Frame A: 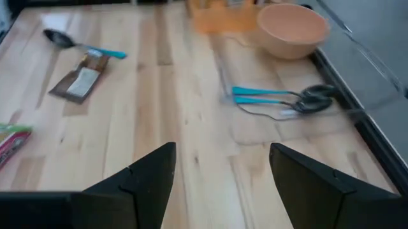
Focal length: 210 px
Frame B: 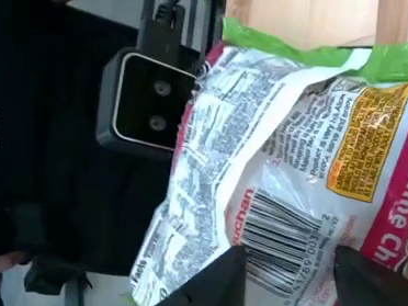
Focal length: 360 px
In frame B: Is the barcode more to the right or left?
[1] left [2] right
2
